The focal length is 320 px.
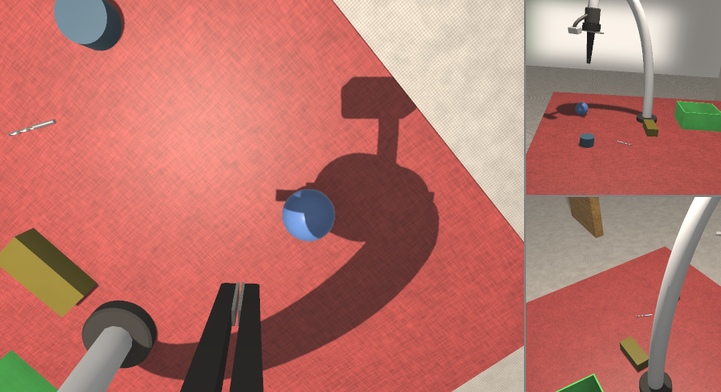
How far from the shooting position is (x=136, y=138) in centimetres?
35.8

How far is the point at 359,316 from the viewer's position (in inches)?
16.05

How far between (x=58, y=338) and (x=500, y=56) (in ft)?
4.22

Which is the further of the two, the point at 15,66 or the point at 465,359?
the point at 465,359

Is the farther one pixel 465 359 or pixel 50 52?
pixel 465 359

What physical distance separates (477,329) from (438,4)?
0.93 meters

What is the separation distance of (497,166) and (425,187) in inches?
35.49

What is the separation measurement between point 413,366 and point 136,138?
454 mm

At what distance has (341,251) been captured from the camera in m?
0.39

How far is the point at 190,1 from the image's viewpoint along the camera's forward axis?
32.4cm

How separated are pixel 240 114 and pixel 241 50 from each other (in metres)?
0.07

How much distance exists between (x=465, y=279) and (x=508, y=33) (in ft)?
3.09

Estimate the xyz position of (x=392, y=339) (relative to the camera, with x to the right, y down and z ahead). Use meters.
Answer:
(0.170, 0.187, 0.415)

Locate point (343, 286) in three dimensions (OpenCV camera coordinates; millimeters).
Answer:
(102, 113, 398)

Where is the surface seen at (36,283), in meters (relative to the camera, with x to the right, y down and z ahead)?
(-0.265, 0.103, 0.369)

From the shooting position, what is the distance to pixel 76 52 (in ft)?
1.10

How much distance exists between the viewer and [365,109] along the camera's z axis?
13.67 inches

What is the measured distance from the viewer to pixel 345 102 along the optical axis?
1.135ft

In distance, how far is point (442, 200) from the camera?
1.214 ft

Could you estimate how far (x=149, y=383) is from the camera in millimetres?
437
